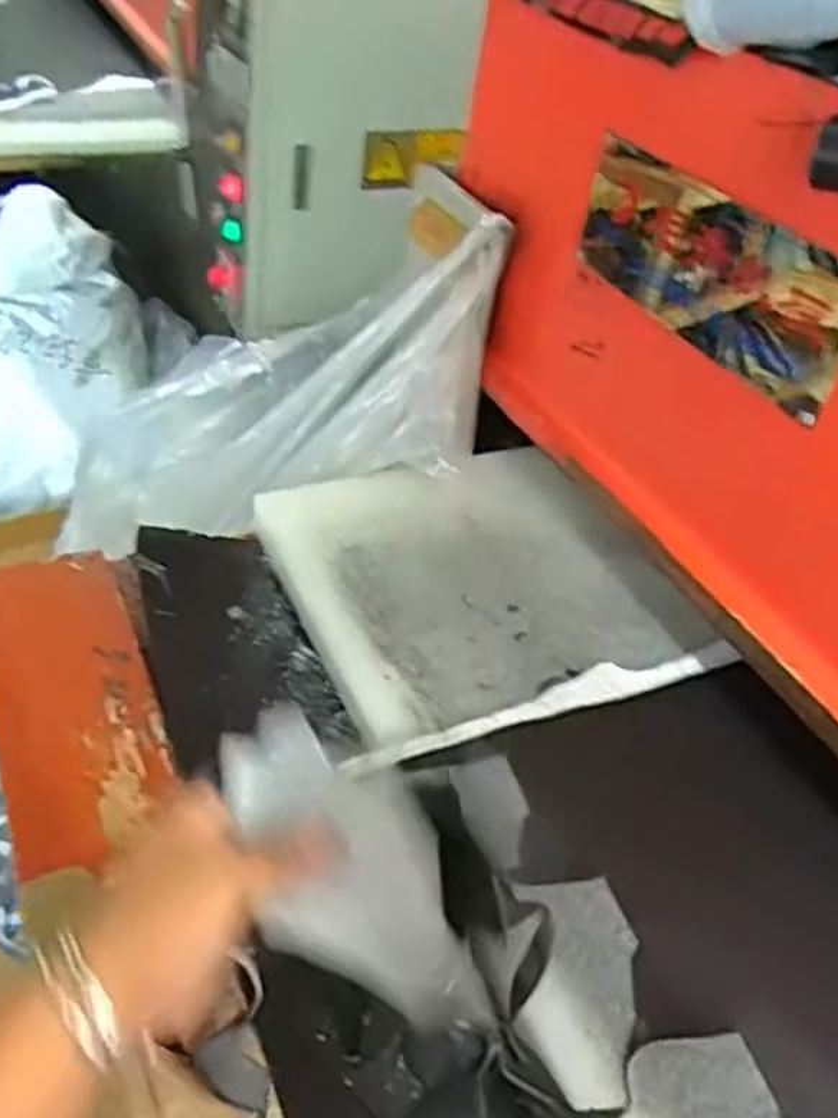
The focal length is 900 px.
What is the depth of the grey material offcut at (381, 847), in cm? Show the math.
Opposite edges: (223, 736), (494, 1028)
True size: about 17.1 cm
Size in pixels = sqrt((494 - 223)^2 + (1028 - 736)^2) = 398 px
Depth = focal length * true size / size in pixels = 900 * 17.1 / 398 = 38.7 cm
